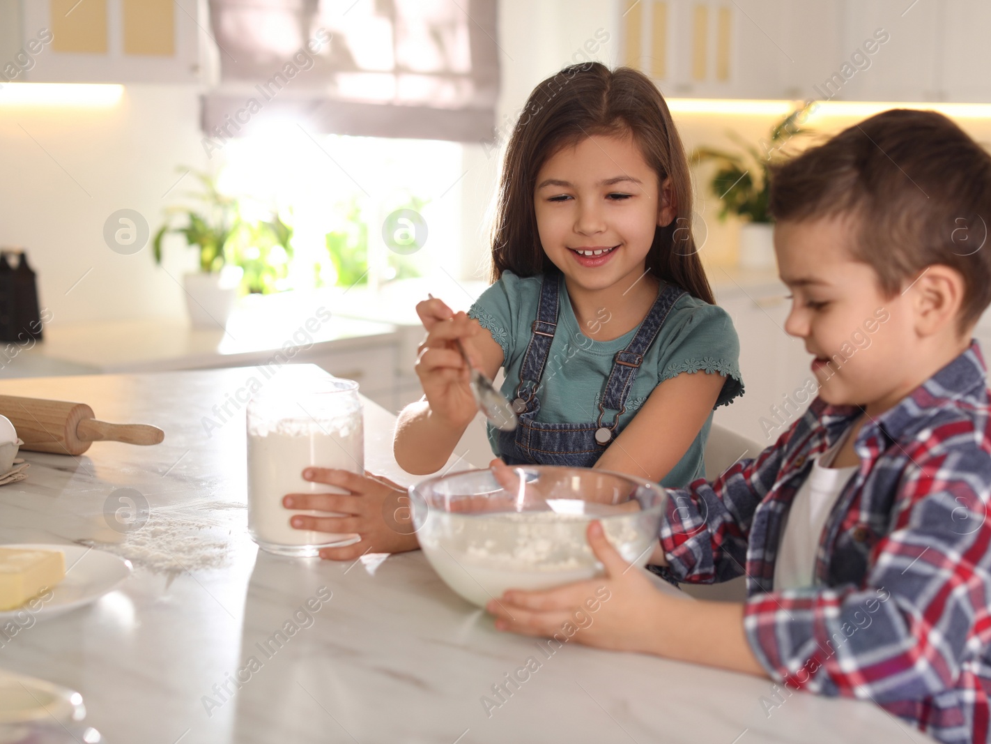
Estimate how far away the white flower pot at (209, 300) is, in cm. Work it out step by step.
Endpoints: (224, 266), (224, 327)
Real span ≈ 17.7 cm
Span in pixels = 327 - 266 = 61 px
Focal length ≈ 1000 px
Distance from the camera = focal length × real span / span in pixels = 1000 × 17.7 / 61 = 290.2 cm
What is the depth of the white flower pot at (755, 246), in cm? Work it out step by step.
Endpoints: (757, 223), (757, 269)
Real span ≈ 19.7 cm
Span in pixels = 269 - 223 = 46 px
Distance from the camera = focal length × real span / span in pixels = 1000 × 19.7 / 46 = 428.3 cm
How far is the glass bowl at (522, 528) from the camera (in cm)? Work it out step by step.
Endpoints: (423, 552), (665, 495)
Real span ≈ 20.2 cm
Span in pixels = √((665 - 423)² + (552 - 495)²) = 249 px
Distance from the camera = focal length × real span / span in pixels = 1000 × 20.2 / 249 = 81.1 cm
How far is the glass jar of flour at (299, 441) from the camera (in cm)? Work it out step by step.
Endpoints: (304, 372), (304, 556)
Real span ≈ 17.7 cm
Span in pixels = 556 - 372 = 184 px
Distance from the camera = focal length × real span / span in pixels = 1000 × 17.7 / 184 = 96.2 cm
